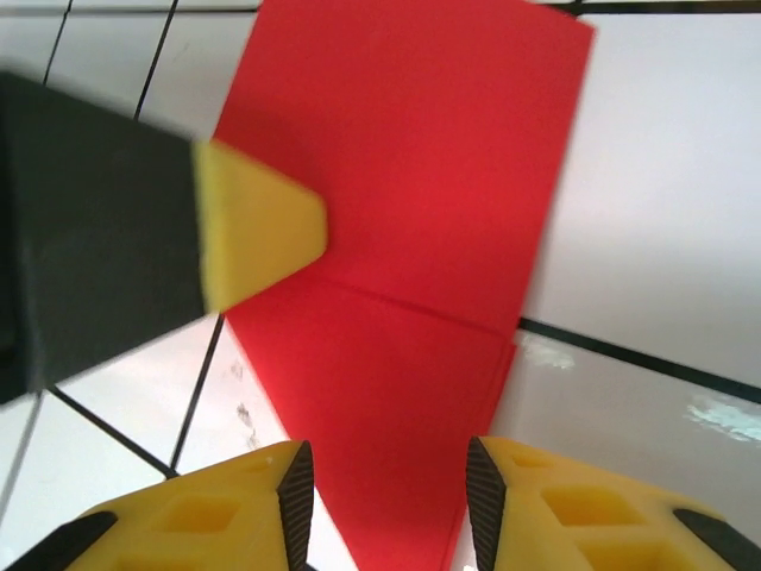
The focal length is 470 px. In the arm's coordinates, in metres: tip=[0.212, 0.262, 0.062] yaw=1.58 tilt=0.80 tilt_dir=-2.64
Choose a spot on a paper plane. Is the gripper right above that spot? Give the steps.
Paper plane: pixel (416, 180)
Where the gripper would land: (466, 441)
Error right in the picture ≈ -0.011 m
Error up in the picture ≈ 0.084 m
Picture right, in the arm's axes = (cos(yaw), sin(yaw)) = (cos(1.58), sin(1.58)) = (-0.009, 1.000)
Picture up, in the arm's axes = (-sin(yaw), cos(yaw)) = (-1.000, -0.009)
Move = error right × picture right + error up × picture up = -0.011 × (-0.009, 1.000) + 0.084 × (-1.000, -0.009) = (-0.084, -0.012) m
Target = tip + move = (0.212, 0.262) + (-0.084, -0.012) = (0.128, 0.250) m
Length of the move = √((-0.084)² + (-0.012)²) = 0.085 m
Lined up (within 0.02 m)? 0.085 ≥ 0.02, so no
